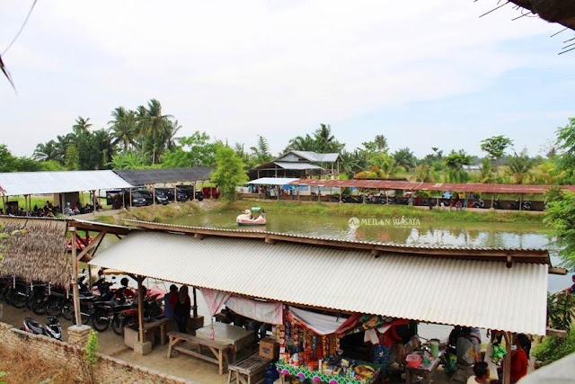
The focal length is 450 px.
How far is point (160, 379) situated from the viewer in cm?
720

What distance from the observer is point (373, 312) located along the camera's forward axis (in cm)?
578

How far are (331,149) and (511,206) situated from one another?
88.7ft

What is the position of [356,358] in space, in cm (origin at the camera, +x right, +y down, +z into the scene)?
(113, 274, 740)

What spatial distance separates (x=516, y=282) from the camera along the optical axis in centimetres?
558

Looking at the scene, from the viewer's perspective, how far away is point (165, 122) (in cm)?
5272

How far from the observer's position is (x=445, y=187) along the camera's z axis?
3055 cm

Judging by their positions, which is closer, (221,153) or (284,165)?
(221,153)

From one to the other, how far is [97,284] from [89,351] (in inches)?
131

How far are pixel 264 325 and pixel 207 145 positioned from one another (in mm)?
41847

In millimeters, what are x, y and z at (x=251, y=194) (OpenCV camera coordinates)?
(-3180, 236, 39250)

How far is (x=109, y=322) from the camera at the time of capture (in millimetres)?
9945

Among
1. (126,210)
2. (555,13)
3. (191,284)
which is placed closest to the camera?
(555,13)

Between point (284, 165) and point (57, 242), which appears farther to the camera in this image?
point (284, 165)

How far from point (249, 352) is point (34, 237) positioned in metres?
5.15

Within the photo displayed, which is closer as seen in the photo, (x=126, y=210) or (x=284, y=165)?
(x=126, y=210)

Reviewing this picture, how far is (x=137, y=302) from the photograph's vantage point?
9.55 m

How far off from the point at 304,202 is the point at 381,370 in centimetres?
2816

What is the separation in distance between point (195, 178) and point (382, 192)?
50.6 feet

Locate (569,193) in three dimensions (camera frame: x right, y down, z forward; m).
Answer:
(8.38, 0.05, 13.37)

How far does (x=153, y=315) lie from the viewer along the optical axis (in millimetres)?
9867

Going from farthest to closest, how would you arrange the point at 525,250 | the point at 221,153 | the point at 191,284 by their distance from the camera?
the point at 221,153 → the point at 191,284 → the point at 525,250

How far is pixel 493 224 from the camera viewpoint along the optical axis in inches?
1073
